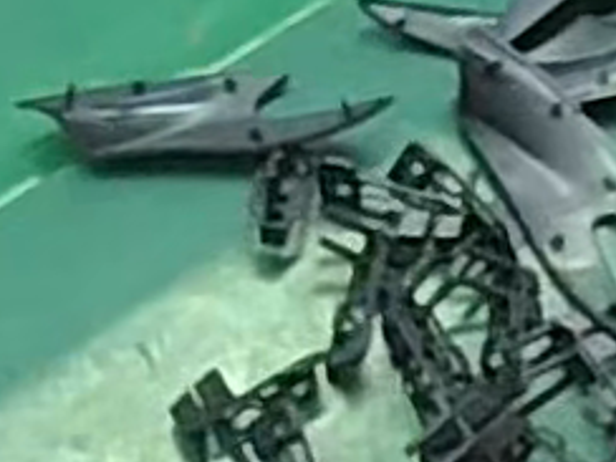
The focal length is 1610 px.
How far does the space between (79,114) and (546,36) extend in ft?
0.460

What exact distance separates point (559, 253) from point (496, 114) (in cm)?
4.4

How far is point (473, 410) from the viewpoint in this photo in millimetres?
405

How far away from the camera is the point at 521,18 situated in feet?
1.551

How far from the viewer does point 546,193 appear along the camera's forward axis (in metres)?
0.453

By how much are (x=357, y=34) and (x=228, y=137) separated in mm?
52

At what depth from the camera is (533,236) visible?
1.477 feet

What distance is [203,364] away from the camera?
1.415ft

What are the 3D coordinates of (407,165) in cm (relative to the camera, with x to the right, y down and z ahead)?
(2.8, -1.8, 44.8)

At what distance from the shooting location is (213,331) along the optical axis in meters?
0.434

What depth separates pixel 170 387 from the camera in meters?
0.429

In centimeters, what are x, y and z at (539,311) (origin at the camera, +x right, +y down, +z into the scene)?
(6.3, 2.2, 43.6)

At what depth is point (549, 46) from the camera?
18.96 inches

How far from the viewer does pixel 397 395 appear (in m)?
0.433

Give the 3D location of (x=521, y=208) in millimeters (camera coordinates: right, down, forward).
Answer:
(60, -6, 453)

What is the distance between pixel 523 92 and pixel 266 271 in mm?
90
